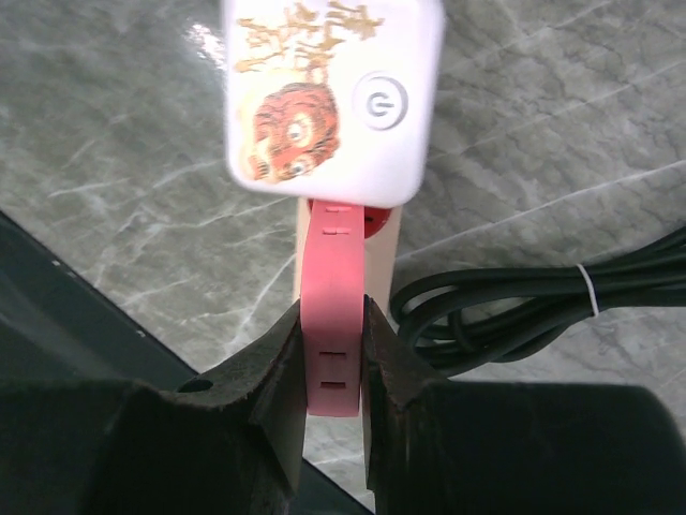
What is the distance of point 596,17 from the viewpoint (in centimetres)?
16.9

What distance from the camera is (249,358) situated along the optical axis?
9.2cm

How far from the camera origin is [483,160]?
0.646 ft

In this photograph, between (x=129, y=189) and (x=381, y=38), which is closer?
(x=381, y=38)

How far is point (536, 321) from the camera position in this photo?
0.661ft

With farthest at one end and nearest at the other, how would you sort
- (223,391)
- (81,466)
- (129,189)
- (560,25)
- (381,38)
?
(129,189) → (560,25) → (381,38) → (223,391) → (81,466)

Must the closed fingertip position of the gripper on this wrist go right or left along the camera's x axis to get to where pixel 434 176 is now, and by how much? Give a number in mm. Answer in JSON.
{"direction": "right", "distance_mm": 46}

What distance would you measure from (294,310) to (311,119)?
5.6cm

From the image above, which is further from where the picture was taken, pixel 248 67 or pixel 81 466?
pixel 248 67

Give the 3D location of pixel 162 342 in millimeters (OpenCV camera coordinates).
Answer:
(-119, 55, 266)

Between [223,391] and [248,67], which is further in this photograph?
[248,67]

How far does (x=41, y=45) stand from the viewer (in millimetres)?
202

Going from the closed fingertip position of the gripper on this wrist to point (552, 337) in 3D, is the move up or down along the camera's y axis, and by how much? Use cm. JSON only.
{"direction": "down", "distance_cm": 2.1}

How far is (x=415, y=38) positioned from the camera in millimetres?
100

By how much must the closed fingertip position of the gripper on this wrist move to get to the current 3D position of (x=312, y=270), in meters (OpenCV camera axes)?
(-0.005, -0.014, -0.039)

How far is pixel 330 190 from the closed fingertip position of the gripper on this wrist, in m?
0.047

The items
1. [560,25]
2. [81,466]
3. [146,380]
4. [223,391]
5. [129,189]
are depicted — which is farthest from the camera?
[146,380]

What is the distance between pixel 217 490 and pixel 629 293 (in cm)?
18.6

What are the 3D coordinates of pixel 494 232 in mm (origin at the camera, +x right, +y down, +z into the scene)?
(71, -11, 209)

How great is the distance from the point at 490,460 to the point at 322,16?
10.3cm

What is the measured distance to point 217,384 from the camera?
0.075 meters

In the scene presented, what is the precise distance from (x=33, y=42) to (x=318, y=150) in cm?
18.5

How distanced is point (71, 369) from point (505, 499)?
0.325 metres

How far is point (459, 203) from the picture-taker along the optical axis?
0.677ft

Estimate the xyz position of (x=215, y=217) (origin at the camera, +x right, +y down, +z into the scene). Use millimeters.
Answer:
(-72, -20, 226)

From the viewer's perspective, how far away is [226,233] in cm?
22.9

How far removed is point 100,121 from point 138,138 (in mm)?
21
